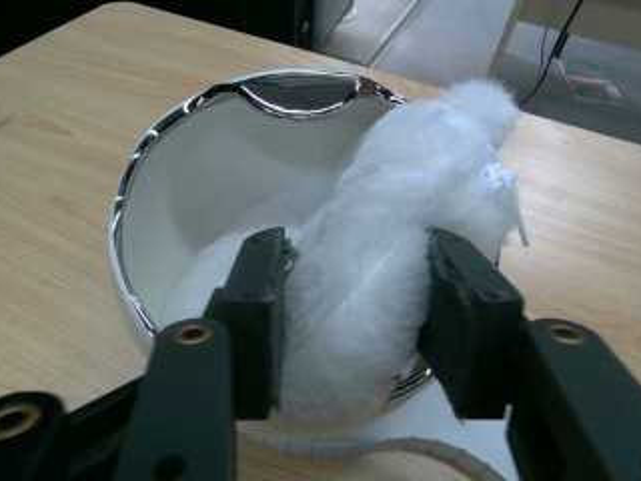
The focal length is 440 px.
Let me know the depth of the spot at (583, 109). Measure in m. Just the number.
1.56

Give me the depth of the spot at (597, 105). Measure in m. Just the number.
1.58

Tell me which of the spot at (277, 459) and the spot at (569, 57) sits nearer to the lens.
spot at (277, 459)

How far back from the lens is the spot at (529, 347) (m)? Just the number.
0.07

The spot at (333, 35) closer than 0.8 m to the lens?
no

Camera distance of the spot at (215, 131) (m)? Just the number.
0.16

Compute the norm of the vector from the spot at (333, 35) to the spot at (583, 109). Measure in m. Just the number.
1.00

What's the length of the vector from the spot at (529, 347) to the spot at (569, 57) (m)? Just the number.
2.14

